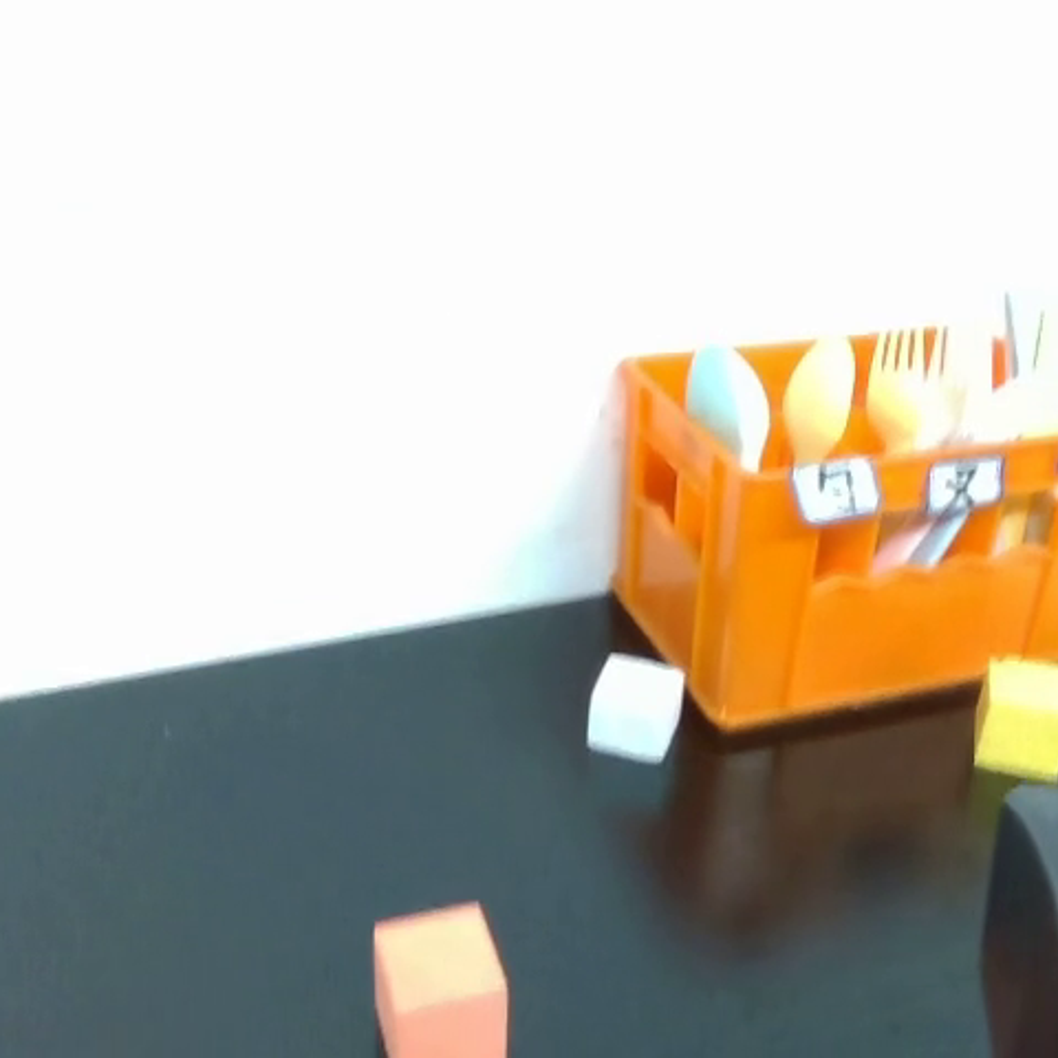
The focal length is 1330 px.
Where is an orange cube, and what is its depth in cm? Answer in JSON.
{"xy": [441, 986], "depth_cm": 42.3}
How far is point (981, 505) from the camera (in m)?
0.58
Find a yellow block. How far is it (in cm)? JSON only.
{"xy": [1030, 695], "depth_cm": 57.8}
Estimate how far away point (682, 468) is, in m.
0.60
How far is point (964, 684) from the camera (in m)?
0.64
